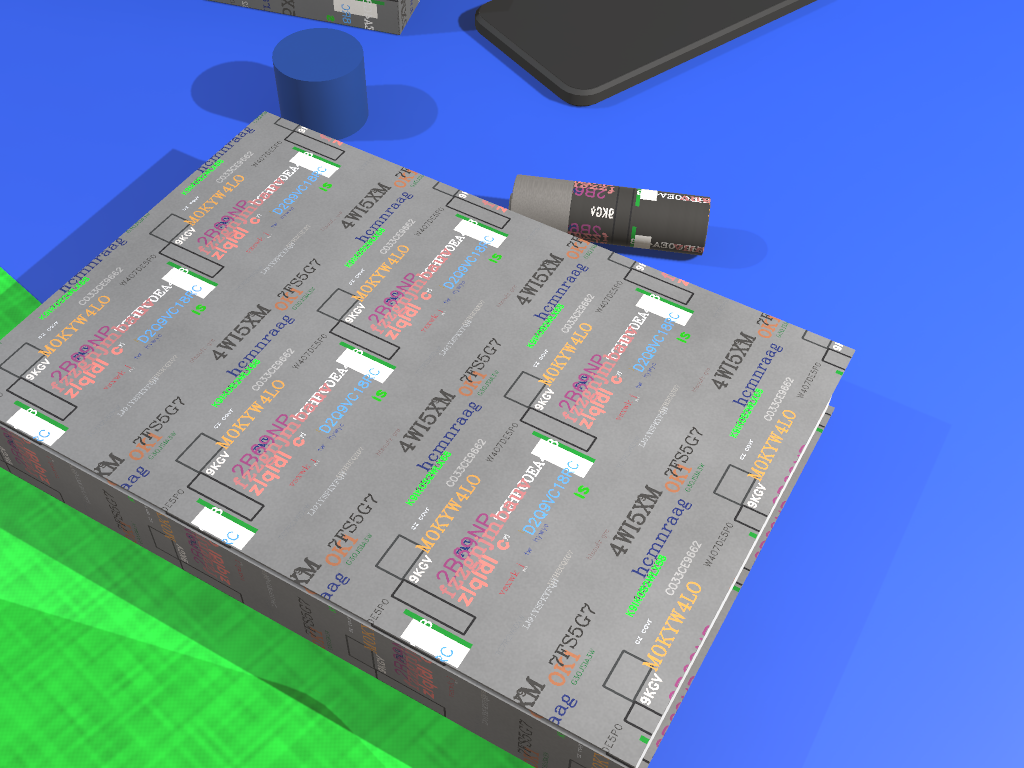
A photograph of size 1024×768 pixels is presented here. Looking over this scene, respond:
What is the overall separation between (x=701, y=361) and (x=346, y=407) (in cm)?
10.7

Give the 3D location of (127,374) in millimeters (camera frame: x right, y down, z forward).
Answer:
(-114, -3, 361)

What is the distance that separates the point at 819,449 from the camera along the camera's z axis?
1.271 feet

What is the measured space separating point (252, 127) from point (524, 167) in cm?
10.4

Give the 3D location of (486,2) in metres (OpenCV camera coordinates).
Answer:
(-0.011, -0.170, 0.544)

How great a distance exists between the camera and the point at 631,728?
0.963 feet

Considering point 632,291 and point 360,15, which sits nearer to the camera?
point 632,291

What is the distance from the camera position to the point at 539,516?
0.332 m

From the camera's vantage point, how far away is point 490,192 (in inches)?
18.21

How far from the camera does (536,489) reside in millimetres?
338

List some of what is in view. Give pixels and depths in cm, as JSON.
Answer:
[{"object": "battery", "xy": [615, 213], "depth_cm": 43.0}]

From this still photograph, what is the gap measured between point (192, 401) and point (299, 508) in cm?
5.1

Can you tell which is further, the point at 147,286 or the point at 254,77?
the point at 254,77

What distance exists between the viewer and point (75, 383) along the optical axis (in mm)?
359

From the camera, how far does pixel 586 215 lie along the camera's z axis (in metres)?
0.431

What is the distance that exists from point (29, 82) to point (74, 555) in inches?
9.33

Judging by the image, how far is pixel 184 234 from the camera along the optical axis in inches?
15.75

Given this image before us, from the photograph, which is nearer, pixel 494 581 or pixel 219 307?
pixel 494 581
